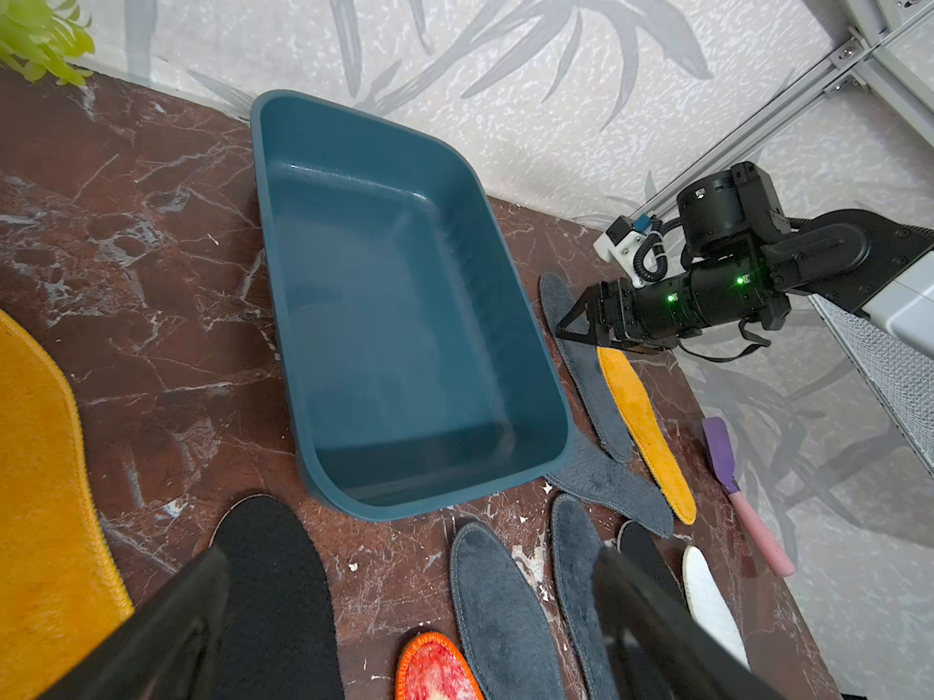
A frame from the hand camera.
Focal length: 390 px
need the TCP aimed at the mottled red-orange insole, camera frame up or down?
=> Down in the wrist-cam view.
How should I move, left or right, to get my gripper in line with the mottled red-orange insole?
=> From what I can see, right.
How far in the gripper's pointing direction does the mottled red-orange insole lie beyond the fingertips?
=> Close to 8.4cm.
